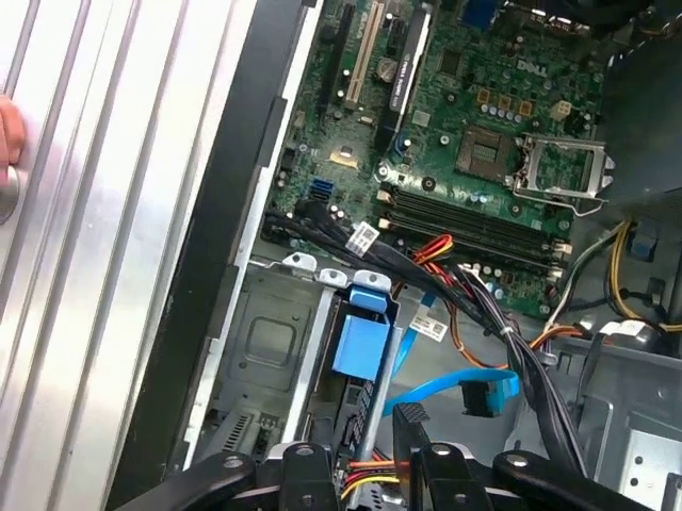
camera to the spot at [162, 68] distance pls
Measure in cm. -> It's 35.5 cm away.
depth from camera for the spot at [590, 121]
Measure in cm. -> 35.5 cm from the camera.
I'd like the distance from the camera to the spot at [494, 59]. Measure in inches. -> Looks like 13.9 in.
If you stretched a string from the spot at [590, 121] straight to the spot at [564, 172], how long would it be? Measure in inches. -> Roughly 2.0 in.
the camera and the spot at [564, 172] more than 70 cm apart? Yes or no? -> No
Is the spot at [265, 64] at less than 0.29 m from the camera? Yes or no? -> Yes
